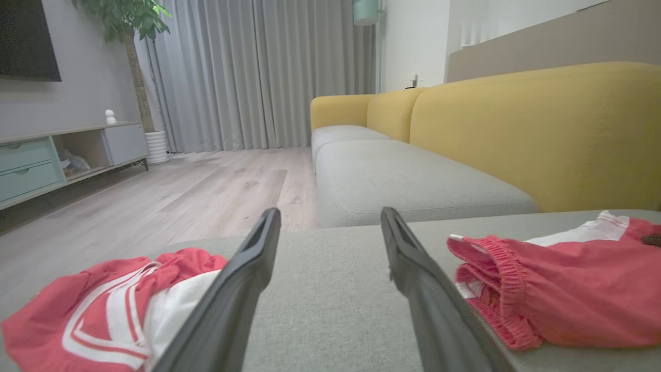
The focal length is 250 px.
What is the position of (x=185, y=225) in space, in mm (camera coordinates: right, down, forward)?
(-791, 154, 1358)

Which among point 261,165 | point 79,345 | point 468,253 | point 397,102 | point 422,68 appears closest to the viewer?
point 79,345

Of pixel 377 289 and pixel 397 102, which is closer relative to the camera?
pixel 377 289

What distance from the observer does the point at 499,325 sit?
22.6 centimetres

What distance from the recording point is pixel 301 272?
0.326m

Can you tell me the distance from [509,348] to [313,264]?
0.739ft

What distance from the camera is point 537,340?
0.206 meters

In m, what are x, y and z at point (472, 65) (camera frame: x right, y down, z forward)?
(0.843, -0.784, 1.469)

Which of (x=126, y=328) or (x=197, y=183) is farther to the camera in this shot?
(x=197, y=183)

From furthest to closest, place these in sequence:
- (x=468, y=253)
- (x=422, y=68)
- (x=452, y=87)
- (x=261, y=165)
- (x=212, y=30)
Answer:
1. (x=212, y=30)
2. (x=261, y=165)
3. (x=422, y=68)
4. (x=452, y=87)
5. (x=468, y=253)

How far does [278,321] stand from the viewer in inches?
9.96

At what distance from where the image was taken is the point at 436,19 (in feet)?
5.863

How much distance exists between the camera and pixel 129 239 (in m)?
1.229

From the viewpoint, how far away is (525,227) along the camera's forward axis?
0.414 metres

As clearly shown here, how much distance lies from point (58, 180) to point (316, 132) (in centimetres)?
199.1

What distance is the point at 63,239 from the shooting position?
1233 millimetres

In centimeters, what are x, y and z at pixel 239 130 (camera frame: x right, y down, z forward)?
(-129.8, -95.5, 359.3)

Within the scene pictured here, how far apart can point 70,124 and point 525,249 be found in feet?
10.198

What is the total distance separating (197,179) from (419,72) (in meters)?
2.153

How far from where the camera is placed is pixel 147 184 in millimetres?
2105

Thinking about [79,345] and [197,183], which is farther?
[197,183]

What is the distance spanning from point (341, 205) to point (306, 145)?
3.155m

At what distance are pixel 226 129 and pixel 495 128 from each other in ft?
11.355
